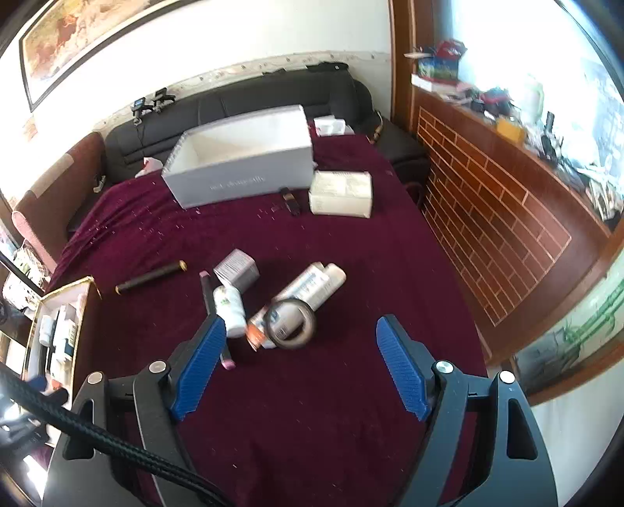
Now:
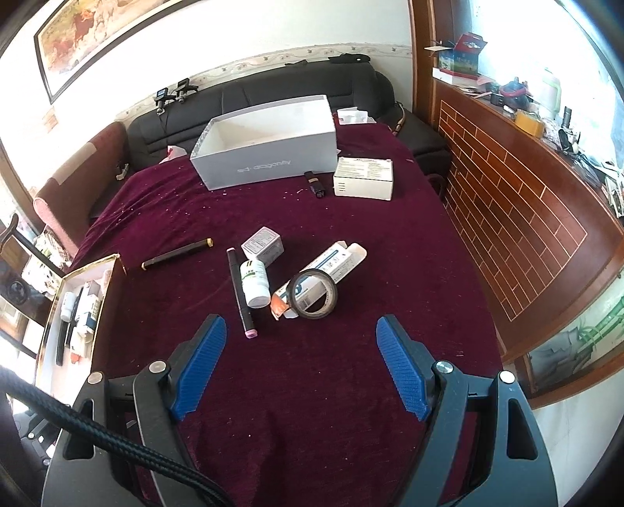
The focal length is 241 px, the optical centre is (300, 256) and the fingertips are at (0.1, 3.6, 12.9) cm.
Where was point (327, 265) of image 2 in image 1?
[304, 290]
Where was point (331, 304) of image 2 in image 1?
[310, 332]
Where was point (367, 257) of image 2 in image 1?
[346, 280]
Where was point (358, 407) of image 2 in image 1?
[343, 435]
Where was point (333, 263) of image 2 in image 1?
[310, 288]
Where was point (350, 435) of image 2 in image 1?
[337, 462]
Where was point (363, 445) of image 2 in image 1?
[351, 471]
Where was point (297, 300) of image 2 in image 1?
[274, 329]
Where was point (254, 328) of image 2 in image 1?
[231, 359]
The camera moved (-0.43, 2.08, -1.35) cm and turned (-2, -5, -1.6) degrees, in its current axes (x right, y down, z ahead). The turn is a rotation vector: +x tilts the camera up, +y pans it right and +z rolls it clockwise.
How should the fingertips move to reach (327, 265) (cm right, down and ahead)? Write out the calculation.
In image 1: (304, 290)
Lens distortion: small
With the camera's turn undone = (304, 290) rotated by (2, 5, 1.6) degrees = (324, 282)
Shift in y = 282 − 265 = 17 px
Pixels from centre = 282 − 256 = 26 px
Depth = (focal length × move down − pixels from centre × move ahead) / shift = (241 × 2.08 − 26 × (-1.35)) / 17 = (501.28 − (-35.1)) / 17 = 536.38 / 17 = 31.6 cm
Right of the camera = (x − centre x) × depth / focal length = (327 − 300) × 31.6 / 241 = 3.5 cm
Down from the camera = (y − centre y) × depth / focal length = (265 − 256) × 31.6 / 241 = 1.2 cm
Offset = (right, down, depth) − fingertips = (3.5, 1.2, 31.6) − (0.1, 3.6, 12.9) = (3.4, -2.4, 18.7) cm
Between the fingers? no
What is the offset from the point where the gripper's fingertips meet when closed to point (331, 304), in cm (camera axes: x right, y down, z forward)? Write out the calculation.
In image 1: (310, 332)
Lens distortion: too large to triangulate
Depth ≈ 27.2 cm
Right of the camera = (x − centre x) × depth / focal length = (331 − 300) × 27.2 / 241 = 3.5 cm
Down from the camera = (y − centre y) × depth / focal length = (304 − 256) × 27.2 / 241 = 5.4 cm
Offset = (right, down, depth) − fingertips = (3.5, 5.4, 27.2) − (0.1, 3.6, 12.9) = (3.4, 1.8, 14.3) cm
Between the fingers? no
